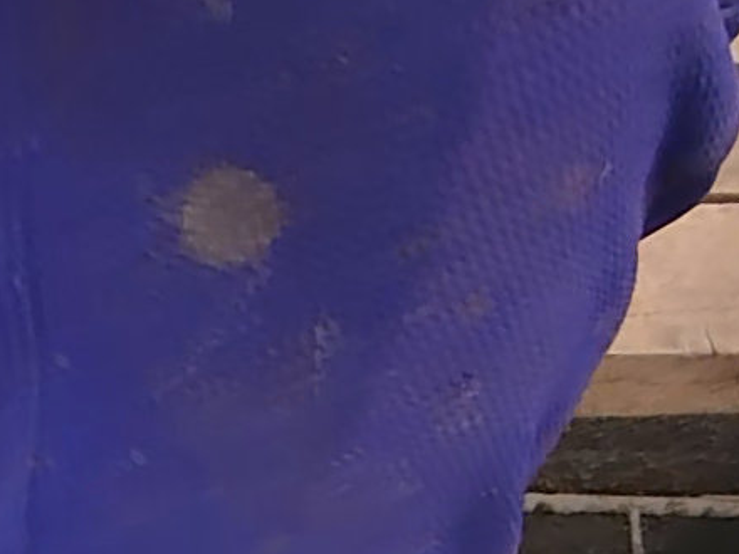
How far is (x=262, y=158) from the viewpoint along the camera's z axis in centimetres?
9.9

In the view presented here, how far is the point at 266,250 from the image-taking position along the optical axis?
0.104 meters

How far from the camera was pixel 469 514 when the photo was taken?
0.144 m

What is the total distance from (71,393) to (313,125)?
5.5 cm

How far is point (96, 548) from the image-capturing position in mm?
152

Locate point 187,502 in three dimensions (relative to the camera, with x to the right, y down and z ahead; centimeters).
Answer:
(-2.5, 3.1, 13.1)

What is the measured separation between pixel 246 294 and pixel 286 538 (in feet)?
0.138

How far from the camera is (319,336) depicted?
0.108 meters

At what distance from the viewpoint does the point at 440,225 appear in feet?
0.340

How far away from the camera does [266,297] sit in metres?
0.106

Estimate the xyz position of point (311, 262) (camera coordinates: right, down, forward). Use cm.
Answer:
(-0.6, -0.1, 10.4)

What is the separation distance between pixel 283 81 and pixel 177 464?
0.056 m

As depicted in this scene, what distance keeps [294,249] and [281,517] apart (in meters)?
0.043

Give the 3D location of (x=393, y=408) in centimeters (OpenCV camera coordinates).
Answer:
(0.3, 1.6, 11.5)

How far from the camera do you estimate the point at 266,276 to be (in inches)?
4.14

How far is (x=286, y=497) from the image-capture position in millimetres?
124

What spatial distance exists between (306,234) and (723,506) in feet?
7.333
